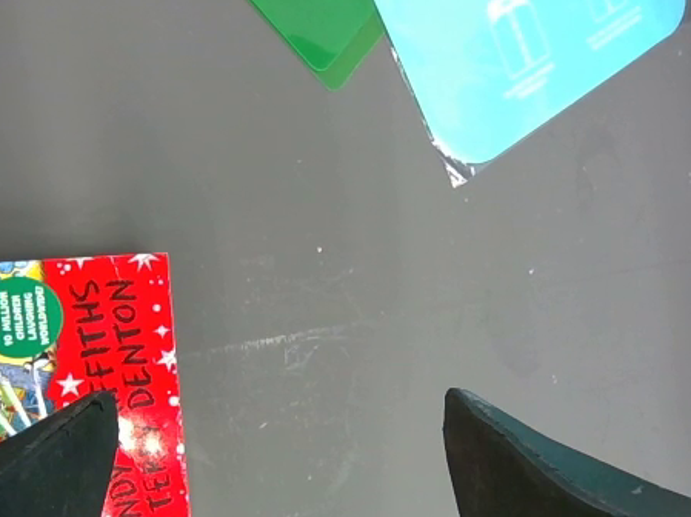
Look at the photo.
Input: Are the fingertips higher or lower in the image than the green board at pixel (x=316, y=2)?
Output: lower
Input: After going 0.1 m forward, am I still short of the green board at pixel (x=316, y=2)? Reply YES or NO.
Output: YES
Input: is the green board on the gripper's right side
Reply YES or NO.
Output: YES
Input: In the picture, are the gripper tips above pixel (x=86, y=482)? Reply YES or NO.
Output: YES
